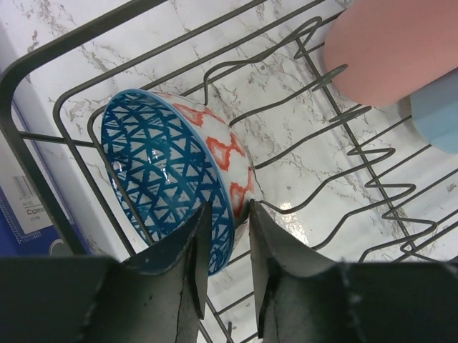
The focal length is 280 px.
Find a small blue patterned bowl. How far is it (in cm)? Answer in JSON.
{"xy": [162, 166], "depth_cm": 21.5}
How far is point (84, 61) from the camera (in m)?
0.24
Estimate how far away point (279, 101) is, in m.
0.25
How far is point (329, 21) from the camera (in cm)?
25.4
